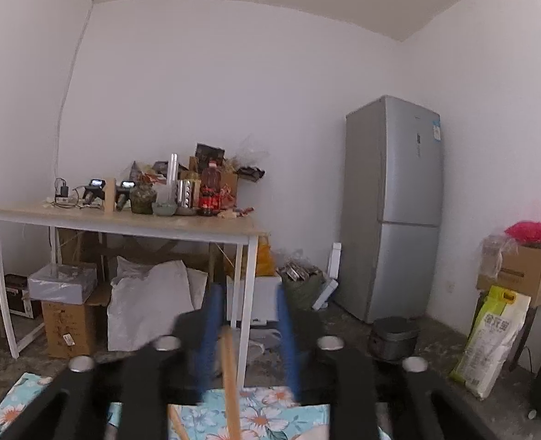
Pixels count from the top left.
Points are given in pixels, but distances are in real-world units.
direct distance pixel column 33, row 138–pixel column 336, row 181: 2.5 m
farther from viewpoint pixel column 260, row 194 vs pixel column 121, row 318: pixel column 260, row 194
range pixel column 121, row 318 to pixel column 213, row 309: 1.3 m
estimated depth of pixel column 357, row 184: 2.1 m
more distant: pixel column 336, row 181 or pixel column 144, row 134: pixel column 336, row 181
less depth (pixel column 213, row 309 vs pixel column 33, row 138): pixel column 213, row 309
